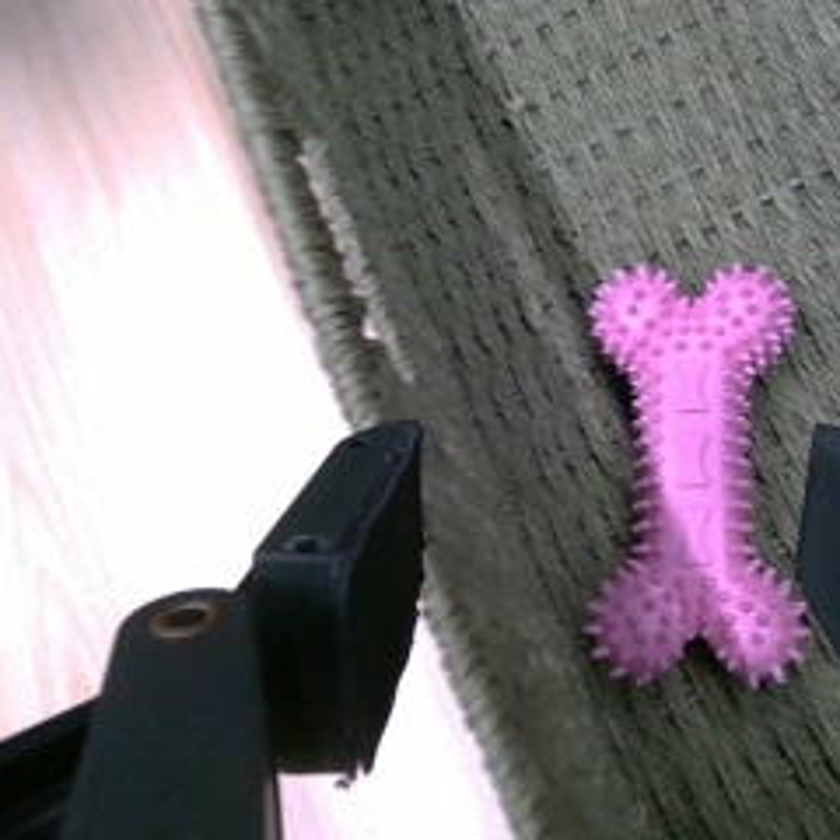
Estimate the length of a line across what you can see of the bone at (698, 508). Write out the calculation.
Actual span ~ 9.4 cm
Edge pixels: (698, 295), (698, 638)
Span in pixels = 638 - 295 = 343 px
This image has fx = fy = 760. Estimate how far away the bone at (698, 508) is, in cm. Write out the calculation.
Depth = focal length * actual span / span in pixels = 760 * 9.4 / 343 = 20.8 cm
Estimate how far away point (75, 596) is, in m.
0.268
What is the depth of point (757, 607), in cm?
19.6
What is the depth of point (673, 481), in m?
0.206
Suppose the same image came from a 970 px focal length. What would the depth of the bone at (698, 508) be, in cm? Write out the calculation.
Depth = focal length * actual span / span in pixels = 970 * 9.4 / 343 = 26.6 cm
